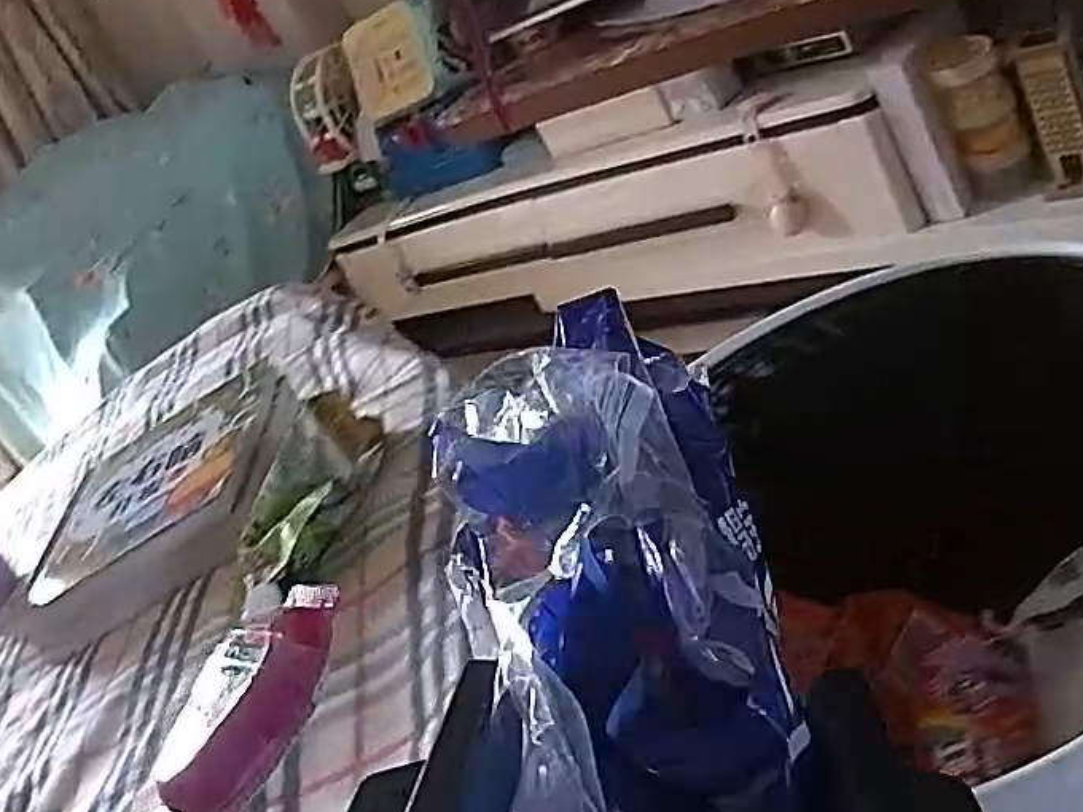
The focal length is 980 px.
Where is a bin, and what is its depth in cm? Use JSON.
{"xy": [930, 430], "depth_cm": 31.4}
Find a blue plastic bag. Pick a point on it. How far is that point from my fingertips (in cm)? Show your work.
Where the fingertips would meet: at (660, 704), depth ≈ 12.9 cm
Blue plastic bag: at (602, 567), depth ≈ 10.5 cm
Forward = object depth − fingertip depth = 10.5 − 12.9 = -2.4 cm
Right of the fingertips ≈ -0.6 cm
Down from the fingertips ≈ -2.2 cm
Total distance = √(forward² + right² + down²) = √((-2.4)² + (-0.6)² + (-2.2)²) = 3.3 cm
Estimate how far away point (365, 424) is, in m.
0.424
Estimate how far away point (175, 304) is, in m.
1.565
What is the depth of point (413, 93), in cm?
155.1
